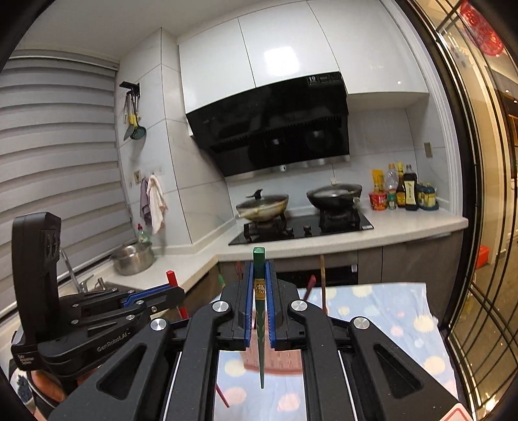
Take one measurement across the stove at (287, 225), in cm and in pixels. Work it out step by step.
Actual size ≈ 70.3 cm
Edge pixels: (243, 231), (366, 217)
Apparent size = √((366 - 243)² + (231 - 217)²) = 124 px
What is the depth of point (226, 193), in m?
1.491
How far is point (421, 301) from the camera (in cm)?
39.0
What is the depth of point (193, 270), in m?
0.823
